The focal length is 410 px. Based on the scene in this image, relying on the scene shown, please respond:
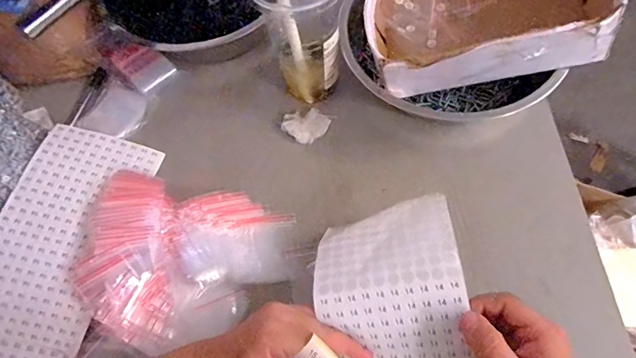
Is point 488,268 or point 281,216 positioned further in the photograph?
point 281,216

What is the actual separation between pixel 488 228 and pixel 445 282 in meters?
0.14

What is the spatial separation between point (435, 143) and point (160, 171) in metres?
0.32

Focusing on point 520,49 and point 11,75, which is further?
point 11,75

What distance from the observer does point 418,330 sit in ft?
1.03

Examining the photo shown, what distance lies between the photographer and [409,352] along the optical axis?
323 millimetres

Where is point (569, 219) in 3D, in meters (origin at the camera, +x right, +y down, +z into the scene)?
(0.260, 0.042, 0.403)

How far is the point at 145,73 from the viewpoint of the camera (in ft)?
1.74

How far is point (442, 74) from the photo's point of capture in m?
0.41

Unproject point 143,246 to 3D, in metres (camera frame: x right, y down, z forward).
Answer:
(-0.173, 0.069, 0.409)

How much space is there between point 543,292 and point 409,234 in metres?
0.15

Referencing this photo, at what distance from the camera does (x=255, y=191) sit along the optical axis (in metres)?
0.47

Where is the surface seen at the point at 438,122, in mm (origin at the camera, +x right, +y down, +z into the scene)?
(140, -64, 467)

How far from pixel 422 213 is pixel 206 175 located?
253mm

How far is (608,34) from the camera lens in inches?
14.47

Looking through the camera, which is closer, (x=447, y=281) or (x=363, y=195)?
(x=447, y=281)

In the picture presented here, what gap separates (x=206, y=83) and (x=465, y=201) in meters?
0.35

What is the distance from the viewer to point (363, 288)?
33.1cm

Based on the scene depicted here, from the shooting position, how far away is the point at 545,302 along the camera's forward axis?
0.37 metres

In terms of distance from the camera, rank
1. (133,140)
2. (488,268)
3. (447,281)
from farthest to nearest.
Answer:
(133,140), (488,268), (447,281)

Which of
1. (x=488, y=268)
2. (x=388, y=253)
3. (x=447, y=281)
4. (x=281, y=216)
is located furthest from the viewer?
(x=281, y=216)

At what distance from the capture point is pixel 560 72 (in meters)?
0.40

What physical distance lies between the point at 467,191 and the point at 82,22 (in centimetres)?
49.1
